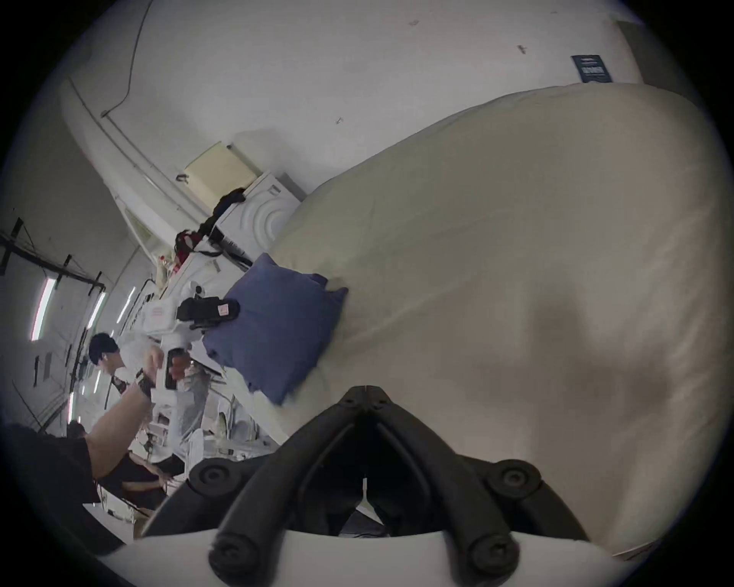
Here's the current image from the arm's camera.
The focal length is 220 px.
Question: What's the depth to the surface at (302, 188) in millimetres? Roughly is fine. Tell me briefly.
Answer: I'd say 1466 mm.

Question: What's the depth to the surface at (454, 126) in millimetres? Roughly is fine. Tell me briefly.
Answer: I'd say 533 mm.

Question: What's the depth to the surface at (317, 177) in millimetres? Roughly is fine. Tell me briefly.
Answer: I'd say 1329 mm.

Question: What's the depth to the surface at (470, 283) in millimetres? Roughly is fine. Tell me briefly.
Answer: I'd say 202 mm.

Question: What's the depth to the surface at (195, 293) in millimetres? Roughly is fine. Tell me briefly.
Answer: I'd say 331 mm.

